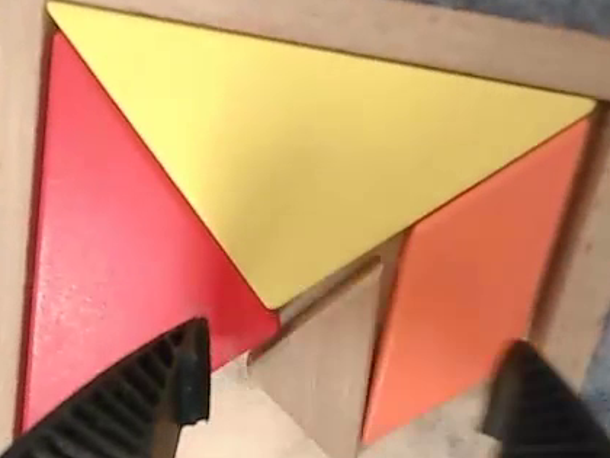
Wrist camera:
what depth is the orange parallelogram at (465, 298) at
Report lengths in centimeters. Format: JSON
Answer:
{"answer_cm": 12.9}
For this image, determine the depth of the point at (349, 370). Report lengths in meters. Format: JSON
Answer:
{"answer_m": 0.132}
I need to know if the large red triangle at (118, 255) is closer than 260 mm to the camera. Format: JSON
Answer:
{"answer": true}
